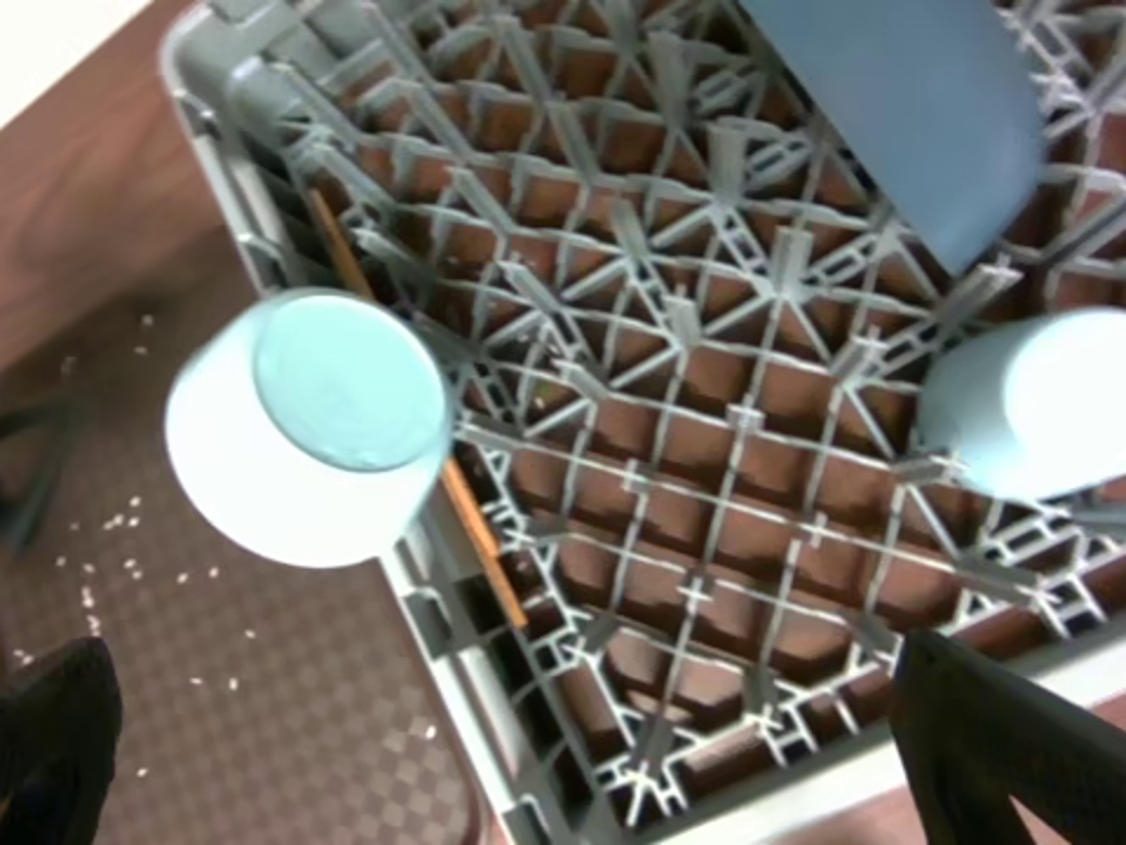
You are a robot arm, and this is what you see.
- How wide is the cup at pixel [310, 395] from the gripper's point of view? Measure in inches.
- About 4.2 in.
